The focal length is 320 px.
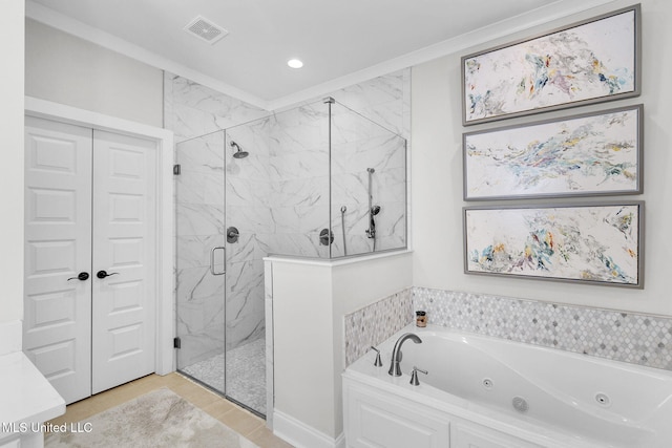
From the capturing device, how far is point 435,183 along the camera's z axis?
8.49 ft

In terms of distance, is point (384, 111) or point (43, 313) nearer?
point (43, 313)

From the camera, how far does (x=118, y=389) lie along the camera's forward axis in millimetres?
2525

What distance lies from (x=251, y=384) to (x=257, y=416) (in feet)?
1.18

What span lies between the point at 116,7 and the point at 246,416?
288 centimetres

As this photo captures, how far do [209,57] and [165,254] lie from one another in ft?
5.65

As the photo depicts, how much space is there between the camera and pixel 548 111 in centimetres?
211

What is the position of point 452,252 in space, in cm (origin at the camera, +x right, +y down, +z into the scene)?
(91, 22, 253)

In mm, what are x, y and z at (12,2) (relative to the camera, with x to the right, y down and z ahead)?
(-1279, -875, 1275)

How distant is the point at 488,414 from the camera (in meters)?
1.42

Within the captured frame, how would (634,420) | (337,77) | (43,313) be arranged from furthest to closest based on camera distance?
1. (337,77)
2. (43,313)
3. (634,420)

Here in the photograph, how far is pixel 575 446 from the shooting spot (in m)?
1.24

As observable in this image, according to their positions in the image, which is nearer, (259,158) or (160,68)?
(259,158)

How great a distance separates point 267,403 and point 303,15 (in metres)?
2.64

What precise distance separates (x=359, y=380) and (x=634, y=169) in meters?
1.97

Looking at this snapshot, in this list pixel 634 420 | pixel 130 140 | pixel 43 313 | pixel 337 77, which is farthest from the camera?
pixel 337 77

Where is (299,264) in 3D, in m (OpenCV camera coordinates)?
(-0.22, 0.25, 1.98)

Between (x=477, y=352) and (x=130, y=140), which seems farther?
(x=130, y=140)

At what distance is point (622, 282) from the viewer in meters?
1.89

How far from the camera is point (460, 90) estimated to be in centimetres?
247

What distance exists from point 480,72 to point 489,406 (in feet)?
7.44

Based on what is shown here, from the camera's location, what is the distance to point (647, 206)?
6.06 feet

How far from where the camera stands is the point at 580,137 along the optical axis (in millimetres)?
1994
